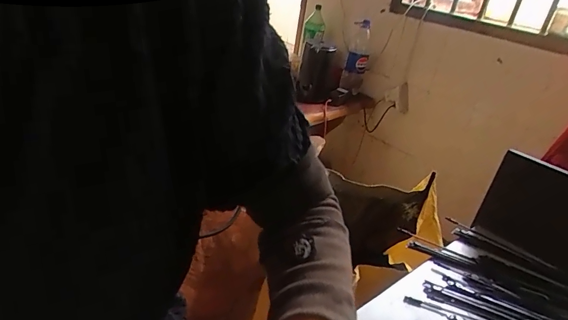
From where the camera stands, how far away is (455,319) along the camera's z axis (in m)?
0.364

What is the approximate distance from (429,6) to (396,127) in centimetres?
48.8

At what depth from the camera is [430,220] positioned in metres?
0.699

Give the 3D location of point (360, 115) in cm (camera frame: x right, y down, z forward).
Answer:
(32.8, -19.0, 164.0)

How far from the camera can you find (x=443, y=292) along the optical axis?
1.287 feet

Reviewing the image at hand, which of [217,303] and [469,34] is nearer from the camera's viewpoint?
[217,303]

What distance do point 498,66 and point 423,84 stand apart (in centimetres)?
31.1

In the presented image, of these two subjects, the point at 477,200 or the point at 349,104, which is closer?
the point at 477,200

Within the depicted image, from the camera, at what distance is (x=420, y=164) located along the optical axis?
1.587 metres

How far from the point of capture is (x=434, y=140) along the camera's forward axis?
1546 mm

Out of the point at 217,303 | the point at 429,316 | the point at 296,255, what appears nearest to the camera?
the point at 296,255

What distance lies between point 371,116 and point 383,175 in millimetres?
249

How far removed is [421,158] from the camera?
1588 millimetres

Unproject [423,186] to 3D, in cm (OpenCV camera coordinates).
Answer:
(24.2, 4.5, 66.5)

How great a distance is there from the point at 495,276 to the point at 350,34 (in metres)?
1.220

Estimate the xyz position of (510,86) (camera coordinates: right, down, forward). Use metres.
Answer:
(0.672, -0.219, 1.140)

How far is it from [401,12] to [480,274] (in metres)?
1.144

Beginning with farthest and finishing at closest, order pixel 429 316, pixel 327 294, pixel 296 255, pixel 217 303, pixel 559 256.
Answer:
pixel 217 303 → pixel 559 256 → pixel 429 316 → pixel 296 255 → pixel 327 294

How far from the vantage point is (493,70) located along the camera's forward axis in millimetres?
1134

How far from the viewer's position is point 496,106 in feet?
4.205

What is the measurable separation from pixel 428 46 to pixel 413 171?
514 mm

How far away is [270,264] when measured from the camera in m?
0.291

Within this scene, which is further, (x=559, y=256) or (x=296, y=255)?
(x=559, y=256)
